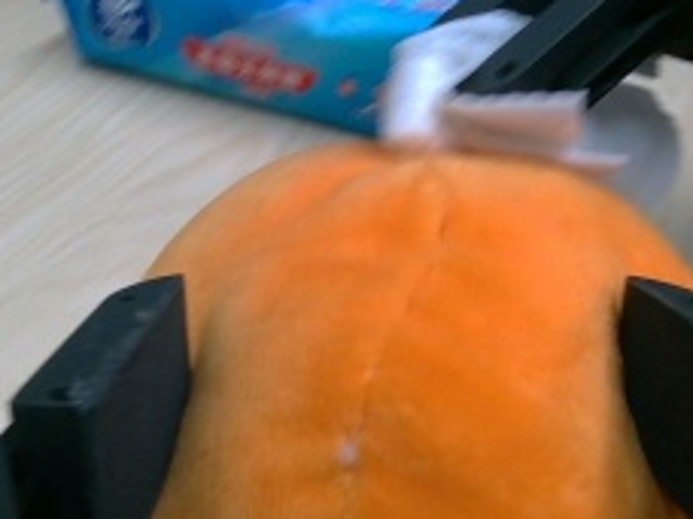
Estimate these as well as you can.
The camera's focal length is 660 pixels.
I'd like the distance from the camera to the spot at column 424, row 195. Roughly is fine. 9 cm from the camera.
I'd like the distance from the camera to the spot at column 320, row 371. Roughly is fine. 8 cm from the camera.
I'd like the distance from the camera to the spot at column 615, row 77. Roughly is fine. 13 cm from the camera.
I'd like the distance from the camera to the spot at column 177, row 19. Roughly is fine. 28 cm from the camera.
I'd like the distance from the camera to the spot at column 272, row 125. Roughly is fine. 30 cm from the camera.
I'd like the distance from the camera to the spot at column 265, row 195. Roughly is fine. 11 cm from the camera.
